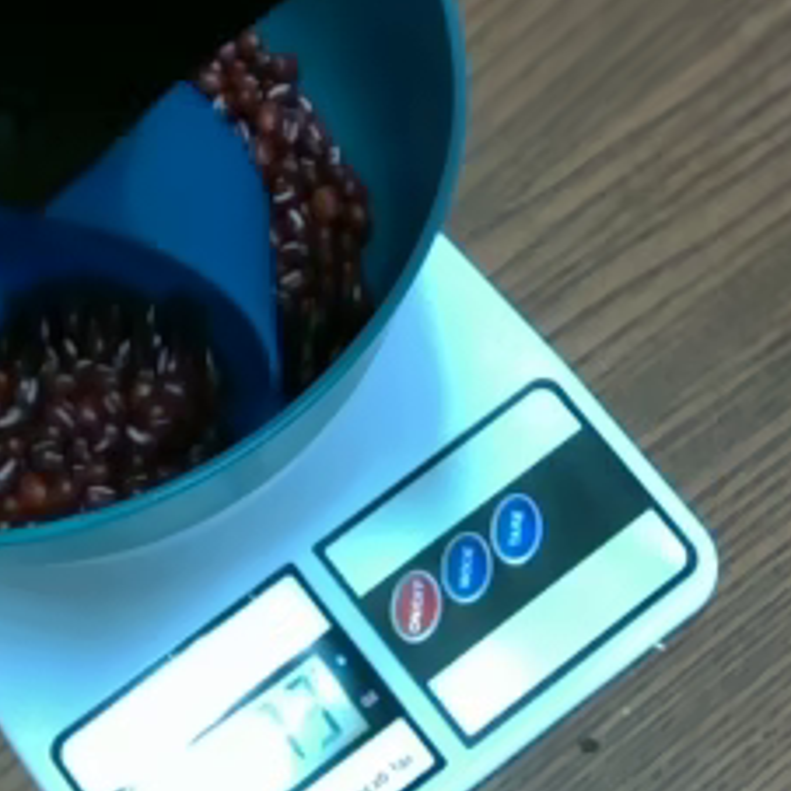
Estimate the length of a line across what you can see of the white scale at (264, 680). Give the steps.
Actual span ≈ 15.3 cm
Edge pixels: (35, 783), (590, 396)
Apparent span = √((590 − 35)² + (783 − 396)²) = 677 px
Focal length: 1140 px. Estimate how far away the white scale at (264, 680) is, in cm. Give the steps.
Distance = focal length × actual span ÷ apparent span = 1140 × 15.3 ÷ 677 = 25.8 cm
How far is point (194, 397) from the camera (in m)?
0.230
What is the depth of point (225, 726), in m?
0.250
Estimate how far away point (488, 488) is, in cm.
25.9
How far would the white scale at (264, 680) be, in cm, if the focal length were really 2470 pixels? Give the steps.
Distance = focal length × actual span ÷ apparent span = 2470 × 15.3 ÷ 677 = 55.8 cm
